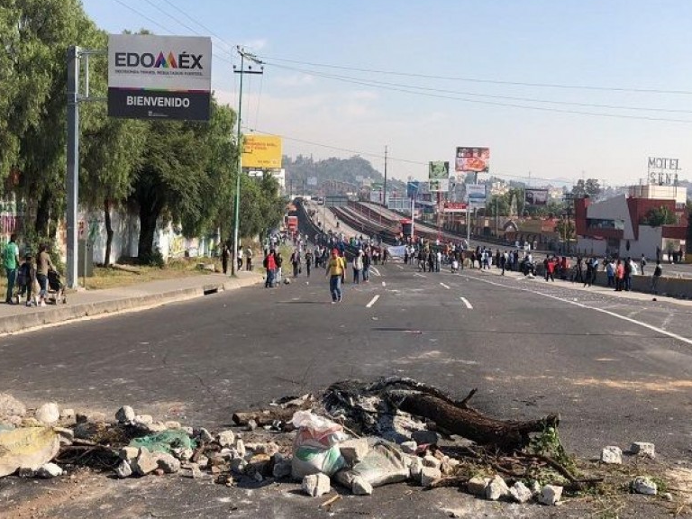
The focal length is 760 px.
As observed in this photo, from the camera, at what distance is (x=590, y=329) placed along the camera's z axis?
693 inches

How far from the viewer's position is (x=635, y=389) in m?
10.2

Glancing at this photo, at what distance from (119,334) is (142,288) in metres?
12.2

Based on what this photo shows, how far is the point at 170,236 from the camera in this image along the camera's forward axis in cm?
5047

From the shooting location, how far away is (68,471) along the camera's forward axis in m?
6.25

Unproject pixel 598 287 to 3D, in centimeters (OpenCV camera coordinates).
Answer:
(1338, 150, 4029)

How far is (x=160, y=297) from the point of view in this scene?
82.7 feet

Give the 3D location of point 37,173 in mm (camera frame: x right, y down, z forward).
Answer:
(-9692, -2702, 23804)

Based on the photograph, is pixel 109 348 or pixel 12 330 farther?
pixel 12 330

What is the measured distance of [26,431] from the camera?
251 inches

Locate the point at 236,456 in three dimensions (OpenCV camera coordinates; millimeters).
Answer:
(-932, 1675, 6466)

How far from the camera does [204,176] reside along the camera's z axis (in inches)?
1552

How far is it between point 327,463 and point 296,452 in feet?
0.93

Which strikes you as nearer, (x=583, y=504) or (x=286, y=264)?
(x=583, y=504)

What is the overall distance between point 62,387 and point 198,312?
1112cm

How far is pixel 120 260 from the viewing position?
40.4m

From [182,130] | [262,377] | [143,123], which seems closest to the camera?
[262,377]

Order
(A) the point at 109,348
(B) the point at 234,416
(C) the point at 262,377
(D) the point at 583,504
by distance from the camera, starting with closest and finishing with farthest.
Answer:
(D) the point at 583,504
(B) the point at 234,416
(C) the point at 262,377
(A) the point at 109,348

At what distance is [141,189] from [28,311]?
72.3 feet

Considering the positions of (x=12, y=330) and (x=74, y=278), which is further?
(x=74, y=278)

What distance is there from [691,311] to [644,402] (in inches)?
666

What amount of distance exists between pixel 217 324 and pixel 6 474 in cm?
1116

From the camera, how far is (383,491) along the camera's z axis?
5.96 meters
